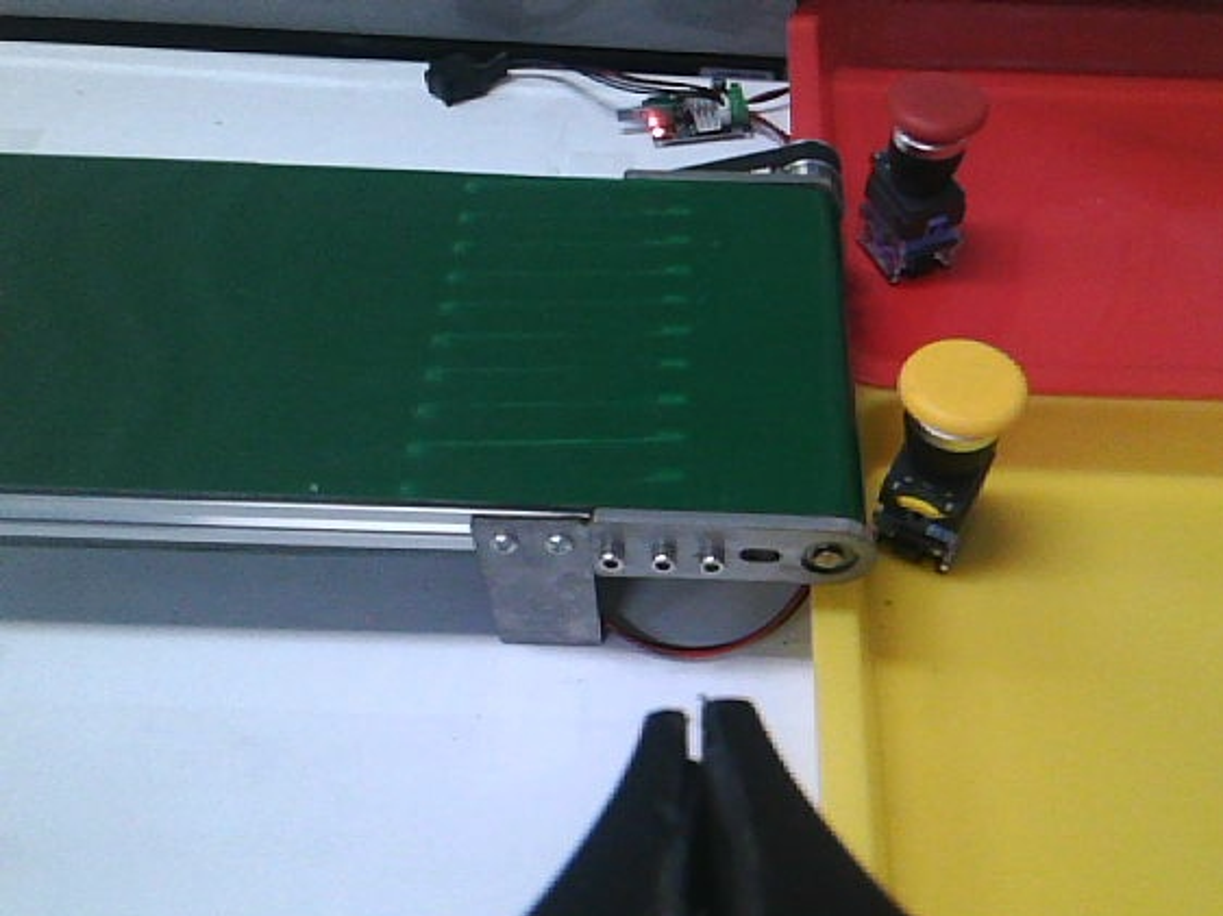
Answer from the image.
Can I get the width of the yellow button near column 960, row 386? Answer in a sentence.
The physical width of the yellow button near column 960, row 386 comes out to 0.037 meters.

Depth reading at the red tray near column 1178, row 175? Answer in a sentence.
The red tray near column 1178, row 175 has a depth from the camera of 0.495 meters.

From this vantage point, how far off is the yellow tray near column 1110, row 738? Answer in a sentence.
The camera depth at the yellow tray near column 1110, row 738 is 0.334 meters.

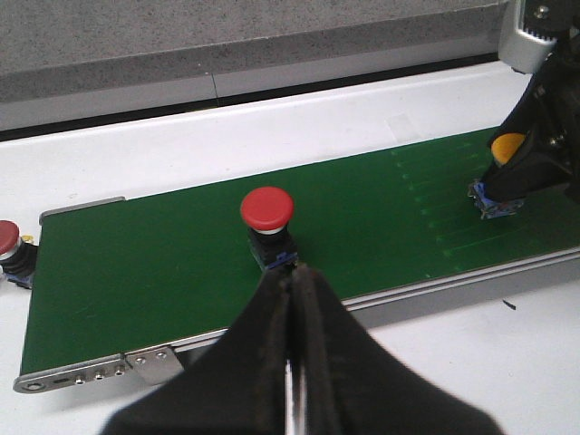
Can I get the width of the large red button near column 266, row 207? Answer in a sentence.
The physical width of the large red button near column 266, row 207 comes out to 0.036 meters.

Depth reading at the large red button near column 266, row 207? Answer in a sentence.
The large red button near column 266, row 207 has a depth from the camera of 0.310 meters.

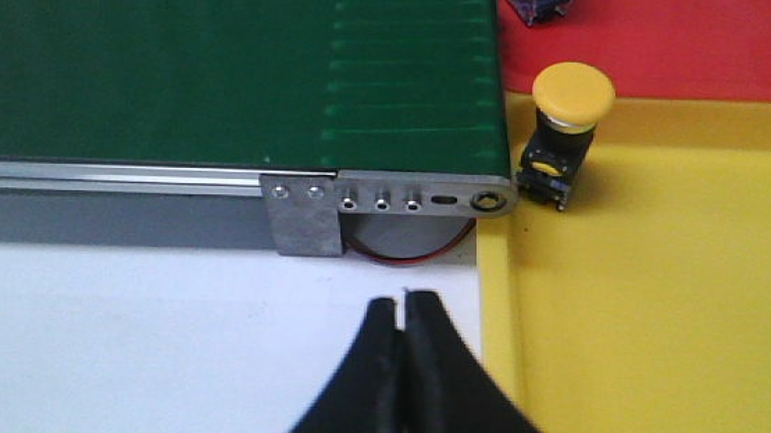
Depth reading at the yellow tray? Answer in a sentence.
The yellow tray has a depth from the camera of 0.333 meters.

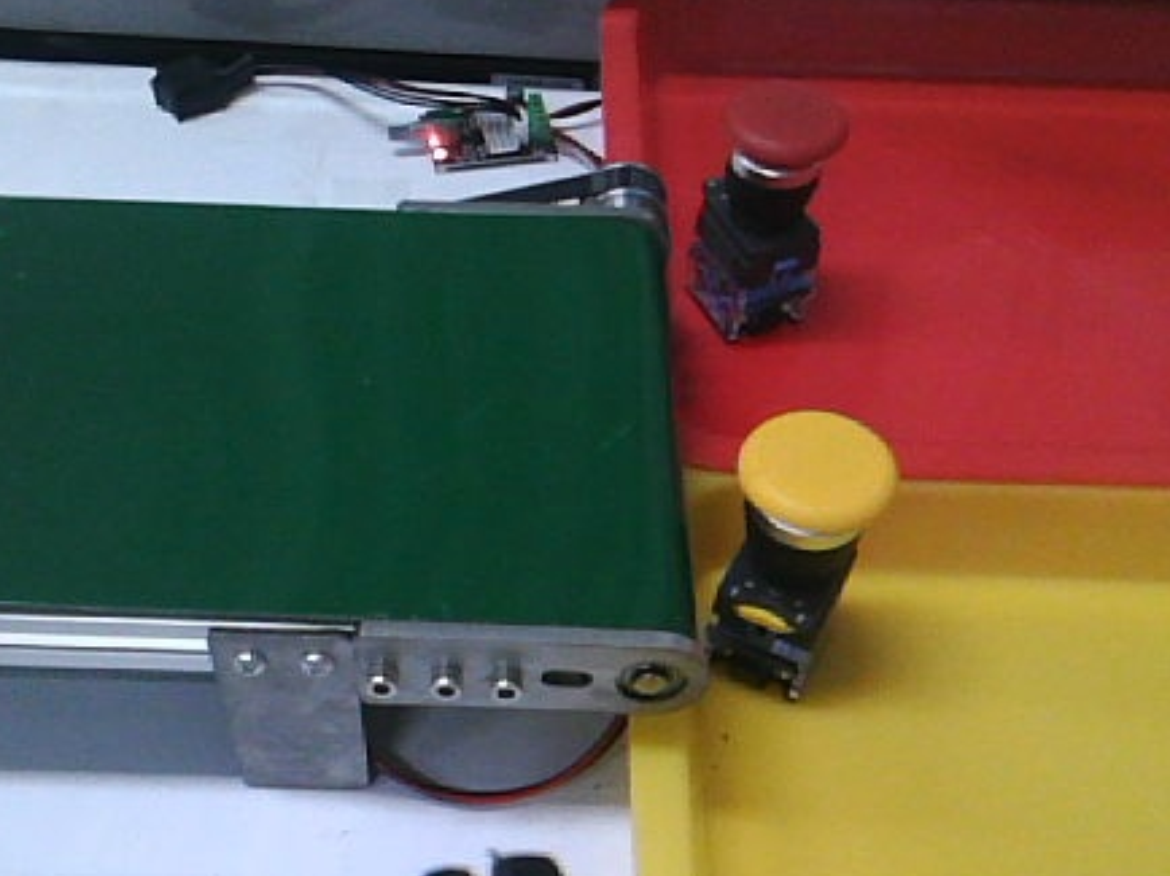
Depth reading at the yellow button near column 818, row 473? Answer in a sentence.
The yellow button near column 818, row 473 has a depth from the camera of 0.317 meters.

